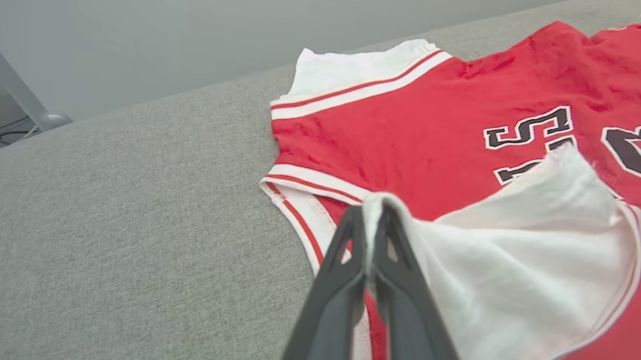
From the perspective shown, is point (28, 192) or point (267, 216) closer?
point (267, 216)

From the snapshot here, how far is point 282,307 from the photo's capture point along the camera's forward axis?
178 mm

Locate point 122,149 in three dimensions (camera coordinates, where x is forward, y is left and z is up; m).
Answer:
(0.286, 0.149, 0.023)

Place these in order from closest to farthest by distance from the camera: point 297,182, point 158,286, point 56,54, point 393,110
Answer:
1. point 158,286
2. point 297,182
3. point 393,110
4. point 56,54

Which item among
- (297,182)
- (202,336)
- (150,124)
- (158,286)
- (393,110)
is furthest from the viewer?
(150,124)

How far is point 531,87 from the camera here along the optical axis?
264 millimetres

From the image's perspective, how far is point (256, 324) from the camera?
0.571 feet

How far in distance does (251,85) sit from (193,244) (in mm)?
174

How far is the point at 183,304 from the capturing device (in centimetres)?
18.6

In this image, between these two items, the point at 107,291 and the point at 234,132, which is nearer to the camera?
the point at 107,291

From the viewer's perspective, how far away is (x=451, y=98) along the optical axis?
264 millimetres

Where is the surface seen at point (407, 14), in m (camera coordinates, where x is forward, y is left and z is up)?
(0.551, -0.134, 0.257)

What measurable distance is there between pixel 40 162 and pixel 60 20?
0.887ft

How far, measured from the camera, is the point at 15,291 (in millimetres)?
209

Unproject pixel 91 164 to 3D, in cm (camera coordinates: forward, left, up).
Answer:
(27.8, 16.8, 1.1)

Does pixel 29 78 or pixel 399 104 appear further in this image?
pixel 29 78

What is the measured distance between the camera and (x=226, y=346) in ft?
0.554

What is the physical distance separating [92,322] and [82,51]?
17.16 inches

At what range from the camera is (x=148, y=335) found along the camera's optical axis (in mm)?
178

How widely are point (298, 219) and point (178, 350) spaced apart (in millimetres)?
88

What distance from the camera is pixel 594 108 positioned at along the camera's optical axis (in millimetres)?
237

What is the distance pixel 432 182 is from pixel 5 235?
0.274m
